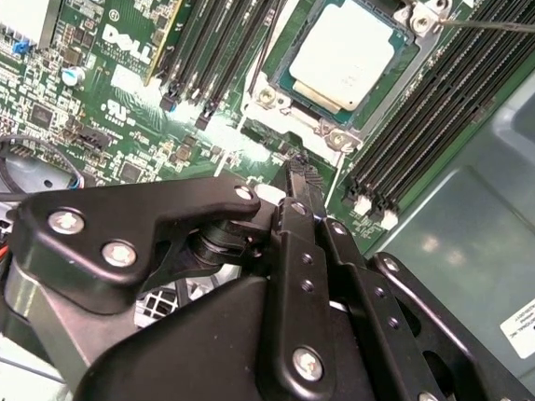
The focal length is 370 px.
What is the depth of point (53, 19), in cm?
18.3
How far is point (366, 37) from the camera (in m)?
0.180
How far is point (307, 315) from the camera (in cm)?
7.5
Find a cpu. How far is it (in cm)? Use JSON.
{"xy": [349, 55], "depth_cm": 18.5}
